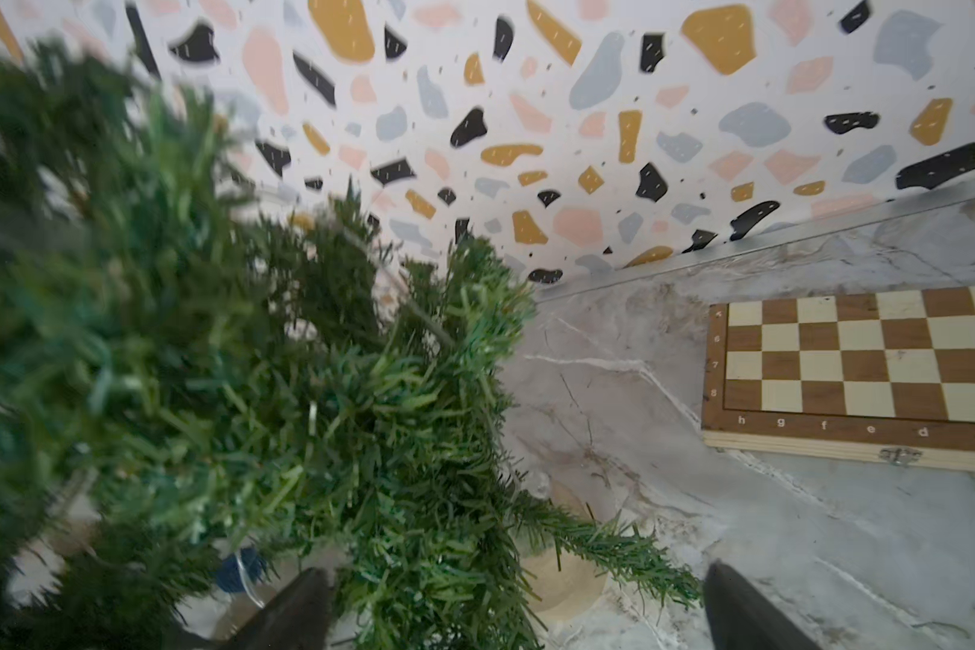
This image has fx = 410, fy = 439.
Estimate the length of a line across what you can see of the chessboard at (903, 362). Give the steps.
True span ~ 12.4 cm
Opposite edges: (903, 291), (903, 464)
Span in the image = 464 - 291 = 173 px
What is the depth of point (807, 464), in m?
0.30
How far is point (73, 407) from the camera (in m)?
0.09
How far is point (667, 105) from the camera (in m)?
0.37
